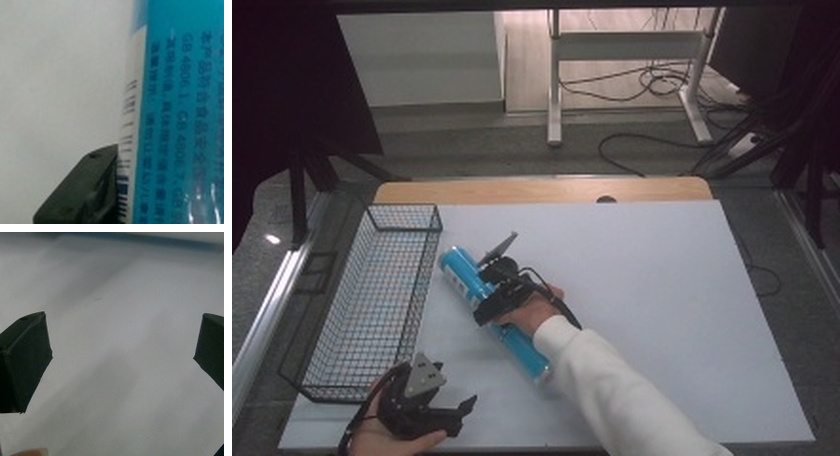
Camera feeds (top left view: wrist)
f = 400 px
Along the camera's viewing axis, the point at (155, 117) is 7 cm out.
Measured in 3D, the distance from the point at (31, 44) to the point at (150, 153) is 10 cm.
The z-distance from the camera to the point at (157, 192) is 6 cm.
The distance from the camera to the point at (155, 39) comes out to 7 cm.
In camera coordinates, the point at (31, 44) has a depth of 15 cm.
